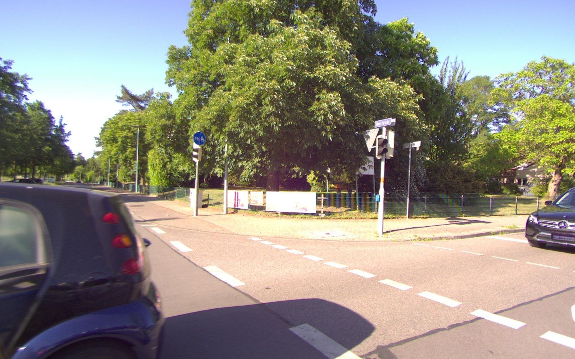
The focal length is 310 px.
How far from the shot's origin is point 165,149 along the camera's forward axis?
63.2 ft

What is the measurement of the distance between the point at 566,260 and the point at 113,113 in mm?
56263

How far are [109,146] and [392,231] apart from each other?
1931 inches

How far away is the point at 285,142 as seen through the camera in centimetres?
1221

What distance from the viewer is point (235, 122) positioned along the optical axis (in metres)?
10.8

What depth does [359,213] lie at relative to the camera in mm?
12475

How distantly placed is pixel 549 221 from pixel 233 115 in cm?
955

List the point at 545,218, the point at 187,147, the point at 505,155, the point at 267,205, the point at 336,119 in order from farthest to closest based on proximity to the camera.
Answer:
the point at 505,155
the point at 187,147
the point at 267,205
the point at 336,119
the point at 545,218

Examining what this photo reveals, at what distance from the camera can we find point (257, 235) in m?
8.82

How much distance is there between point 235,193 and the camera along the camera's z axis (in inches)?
603

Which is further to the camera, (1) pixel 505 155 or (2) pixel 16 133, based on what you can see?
(2) pixel 16 133

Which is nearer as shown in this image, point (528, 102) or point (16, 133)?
point (528, 102)

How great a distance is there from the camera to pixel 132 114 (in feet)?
161

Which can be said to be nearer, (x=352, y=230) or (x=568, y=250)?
(x=568, y=250)

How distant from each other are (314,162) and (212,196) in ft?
34.9

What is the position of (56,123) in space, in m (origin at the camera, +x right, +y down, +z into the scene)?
(-49.84, -11.65, 66.83)

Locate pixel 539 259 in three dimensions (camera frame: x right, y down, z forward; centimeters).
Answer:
(518, 158, 635)

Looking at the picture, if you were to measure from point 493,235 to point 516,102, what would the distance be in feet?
59.9

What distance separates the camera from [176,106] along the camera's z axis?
15494 millimetres

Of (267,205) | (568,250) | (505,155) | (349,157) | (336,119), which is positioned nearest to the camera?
(568,250)

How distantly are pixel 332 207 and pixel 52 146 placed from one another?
61587 millimetres

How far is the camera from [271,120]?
33.8 ft

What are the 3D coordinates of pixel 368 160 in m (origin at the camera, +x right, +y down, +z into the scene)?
(3.65, -0.80, 13.94)
